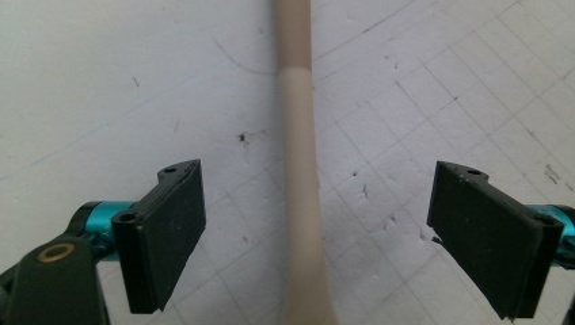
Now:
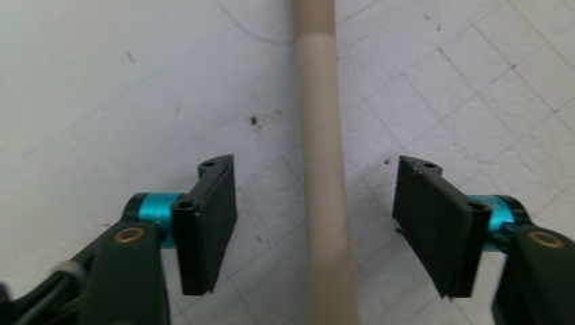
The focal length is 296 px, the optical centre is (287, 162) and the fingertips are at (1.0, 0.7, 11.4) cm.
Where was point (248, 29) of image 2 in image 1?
[239, 61]
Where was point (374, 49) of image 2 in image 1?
[344, 81]
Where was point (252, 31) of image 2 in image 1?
[243, 64]
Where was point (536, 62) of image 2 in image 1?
[473, 96]
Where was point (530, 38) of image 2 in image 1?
[468, 77]
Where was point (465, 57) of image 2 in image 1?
[418, 90]
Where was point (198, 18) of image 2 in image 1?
[196, 51]
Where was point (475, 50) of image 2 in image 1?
[425, 85]
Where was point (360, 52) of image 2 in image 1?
[332, 83]
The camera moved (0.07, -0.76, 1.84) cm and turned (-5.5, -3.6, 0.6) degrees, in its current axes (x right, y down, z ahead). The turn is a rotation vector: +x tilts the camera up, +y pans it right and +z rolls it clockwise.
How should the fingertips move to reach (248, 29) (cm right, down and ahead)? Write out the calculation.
Match in image 1: (239, 61)
Lens distortion: small
Corrected for the turn = (239, 61) rotated by (5.5, 3.6, -0.6) degrees = (255, 30)
Shift in x = 255 - 248 = 7 px, too small to triangulate
Estimated depth ~ 12.0 cm
Right of the camera = (x - centre x) * depth / focal length = (248 - 287) * 12.0 / 296 = -1.6 cm
Down from the camera = (y - centre y) * depth / focal length = (29 - 162) * 12.0 / 296 = -5.4 cm
From the fingertips = (right, down, depth) - fingertips = (-1.6, -5.4, 12.0) - (1.0, 0.7, 11.4) = (-2.6, -6.1, 0.6) cm
Is that point where the fingertips would close? no
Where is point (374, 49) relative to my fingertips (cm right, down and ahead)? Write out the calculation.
Match in image 1: (344, 81)
Lens distortion: small
Corrected for the turn = (344, 81) rotated by (5.5, 3.6, -0.6) degrees = (365, 47)
Shift in x = 365 - 374 = -9 px, too small to triangulate
Estimated depth ~ 11.9 cm
Right of the camera = (x - centre x) * depth / focal length = (374 - 287) * 11.9 / 296 = 3.5 cm
Down from the camera = (y - centre y) * depth / focal length = (49 - 162) * 11.9 / 296 = -4.5 cm
From the fingertips = (right, down, depth) - fingertips = (3.5, -4.5, 11.9) - (1.0, 0.7, 11.4) = (2.5, -5.2, 0.5) cm
Is that point where the fingertips would close? no
